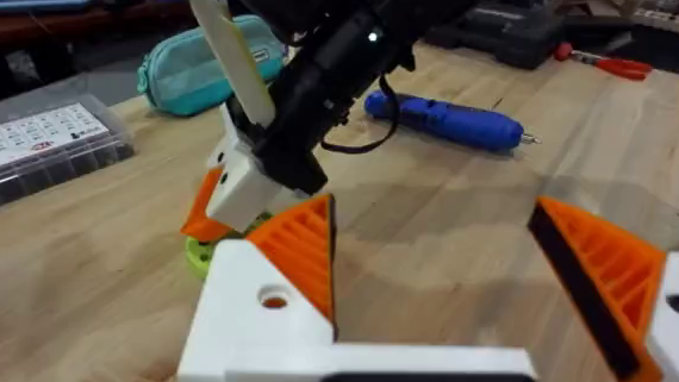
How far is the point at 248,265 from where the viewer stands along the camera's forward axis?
0.534ft

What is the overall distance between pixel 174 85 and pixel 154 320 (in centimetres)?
34.9

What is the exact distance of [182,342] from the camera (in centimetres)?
32.1

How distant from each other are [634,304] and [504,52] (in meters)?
0.755

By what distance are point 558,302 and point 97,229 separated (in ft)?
1.392

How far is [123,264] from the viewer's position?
37.9cm

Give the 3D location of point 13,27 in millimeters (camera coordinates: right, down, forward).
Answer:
(-907, -454, 1185)

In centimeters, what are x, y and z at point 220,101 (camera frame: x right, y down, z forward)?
(-17.3, -13.0, 63.0)

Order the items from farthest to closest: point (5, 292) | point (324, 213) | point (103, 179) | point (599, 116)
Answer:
point (599, 116) > point (103, 179) > point (5, 292) > point (324, 213)

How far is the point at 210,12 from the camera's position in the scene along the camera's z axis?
10.06 inches

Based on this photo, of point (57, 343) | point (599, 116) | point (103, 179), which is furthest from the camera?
point (599, 116)

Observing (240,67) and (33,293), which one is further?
(33,293)

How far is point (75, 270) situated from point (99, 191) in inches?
4.65

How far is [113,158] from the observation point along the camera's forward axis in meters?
0.500

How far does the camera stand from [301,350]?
122 mm

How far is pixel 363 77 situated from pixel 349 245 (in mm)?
171

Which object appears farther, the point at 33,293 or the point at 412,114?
the point at 412,114

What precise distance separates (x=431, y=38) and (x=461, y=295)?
0.637m

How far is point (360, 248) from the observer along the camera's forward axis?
409mm

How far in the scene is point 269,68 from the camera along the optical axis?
2.269ft

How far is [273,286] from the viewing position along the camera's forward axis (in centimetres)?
15.4

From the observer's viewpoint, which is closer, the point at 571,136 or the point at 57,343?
the point at 57,343

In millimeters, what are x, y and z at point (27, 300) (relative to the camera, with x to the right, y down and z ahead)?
(-252, 89, 345)
